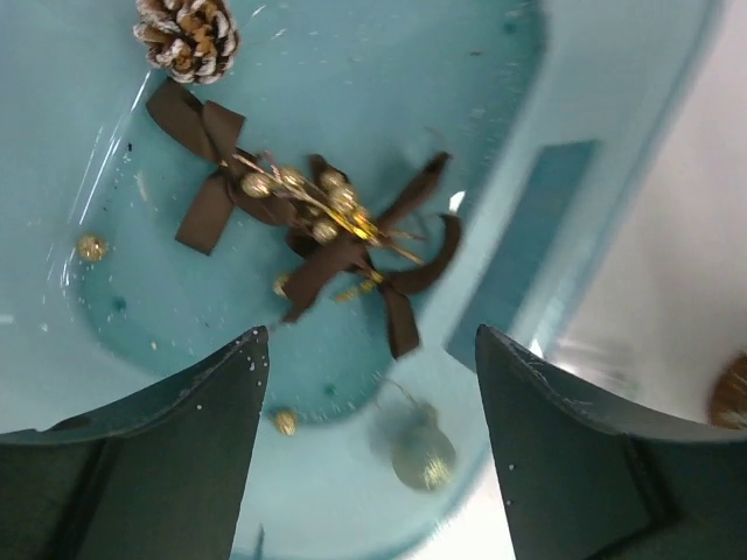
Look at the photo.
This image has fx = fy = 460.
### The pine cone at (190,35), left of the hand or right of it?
The pine cone at (190,35)? left.

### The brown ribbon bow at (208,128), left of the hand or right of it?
The brown ribbon bow at (208,128)? left.

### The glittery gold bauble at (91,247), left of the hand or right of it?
The glittery gold bauble at (91,247)? left.

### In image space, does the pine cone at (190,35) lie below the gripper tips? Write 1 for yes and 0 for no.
0.

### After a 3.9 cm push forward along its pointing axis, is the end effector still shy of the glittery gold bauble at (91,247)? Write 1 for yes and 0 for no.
1

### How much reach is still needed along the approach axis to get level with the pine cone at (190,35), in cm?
12.9 cm.

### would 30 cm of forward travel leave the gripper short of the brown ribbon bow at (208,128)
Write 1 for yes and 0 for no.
0

